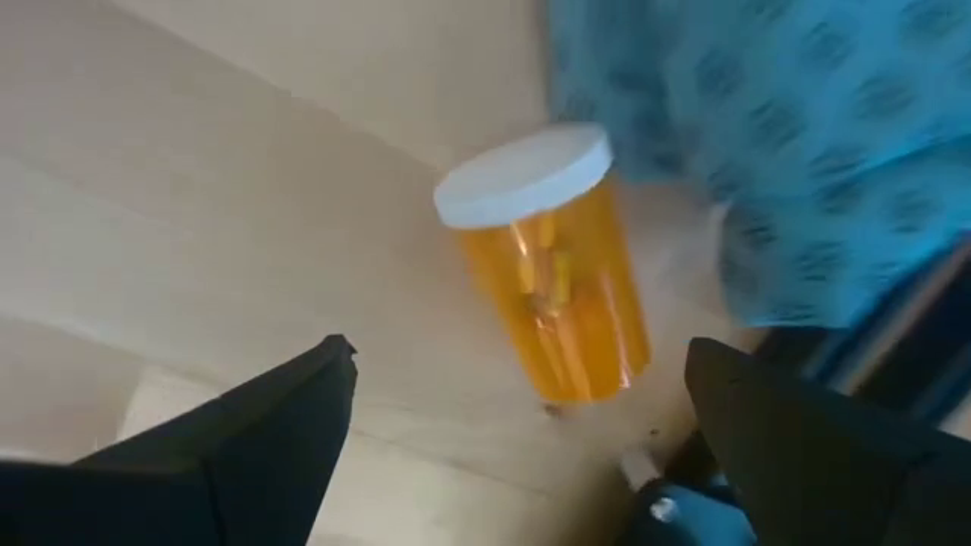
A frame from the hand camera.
How far does the camera sit from the white cap at (x=543, y=153)? Answer in a sentence. That's 5.4in.
length the white cap at (x=543, y=153) please
Tell me briefly. About 2.0in.
